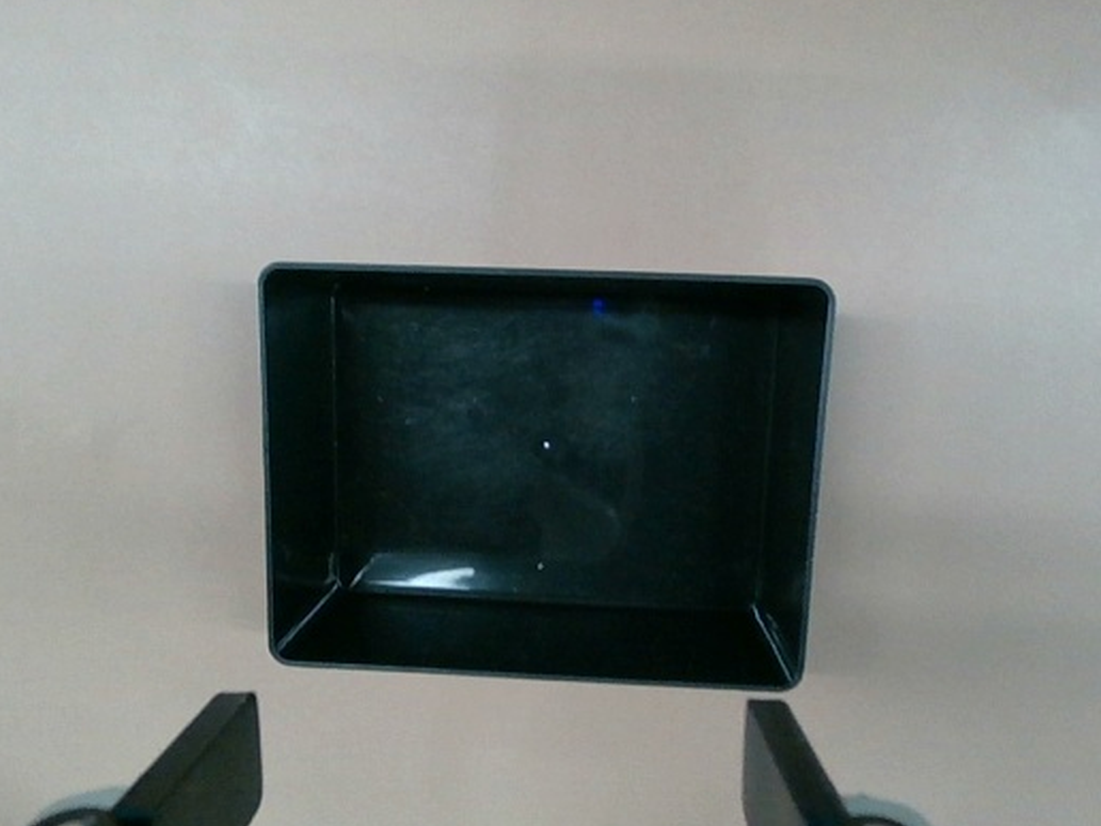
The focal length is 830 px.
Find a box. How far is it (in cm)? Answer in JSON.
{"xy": [538, 470], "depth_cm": 57.1}
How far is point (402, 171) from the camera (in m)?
0.549
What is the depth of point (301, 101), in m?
0.545
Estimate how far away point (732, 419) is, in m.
0.559
